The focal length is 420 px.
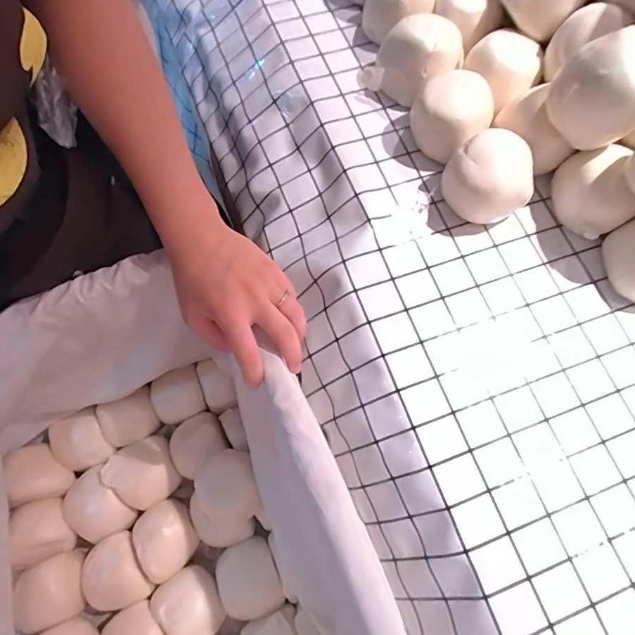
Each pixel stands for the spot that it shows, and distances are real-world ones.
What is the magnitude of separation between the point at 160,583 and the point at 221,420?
20.6cm

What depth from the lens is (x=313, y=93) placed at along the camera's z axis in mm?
542

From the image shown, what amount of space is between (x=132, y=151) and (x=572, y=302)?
436 millimetres

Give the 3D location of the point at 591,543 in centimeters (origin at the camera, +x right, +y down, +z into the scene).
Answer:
(23.3, 19.3, 36.1)

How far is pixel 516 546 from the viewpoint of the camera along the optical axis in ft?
1.173

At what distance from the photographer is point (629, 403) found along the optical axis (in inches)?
15.90

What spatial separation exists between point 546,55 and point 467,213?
0.193 meters

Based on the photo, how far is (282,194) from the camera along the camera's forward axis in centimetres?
53.5

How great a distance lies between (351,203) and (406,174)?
7.8 centimetres

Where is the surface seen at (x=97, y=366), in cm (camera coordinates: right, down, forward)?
(-25.2, 5.6, 48.4)

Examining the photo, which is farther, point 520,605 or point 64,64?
point 520,605

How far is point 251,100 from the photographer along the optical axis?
0.575m

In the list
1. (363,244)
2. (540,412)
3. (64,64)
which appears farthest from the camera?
(363,244)

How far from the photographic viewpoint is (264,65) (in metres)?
0.577

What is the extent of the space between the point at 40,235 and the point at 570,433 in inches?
19.48

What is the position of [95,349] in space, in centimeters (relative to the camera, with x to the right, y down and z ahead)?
(-24.0, 3.4, 45.6)

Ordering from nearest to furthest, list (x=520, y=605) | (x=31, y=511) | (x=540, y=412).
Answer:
(x=520, y=605)
(x=540, y=412)
(x=31, y=511)

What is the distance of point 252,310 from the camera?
0.356 m

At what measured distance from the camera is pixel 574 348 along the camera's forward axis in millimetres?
421

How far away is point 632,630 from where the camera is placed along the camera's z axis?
340 millimetres

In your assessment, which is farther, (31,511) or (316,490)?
(31,511)

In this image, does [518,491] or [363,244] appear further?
[363,244]

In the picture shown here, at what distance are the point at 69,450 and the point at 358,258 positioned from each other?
0.469 m
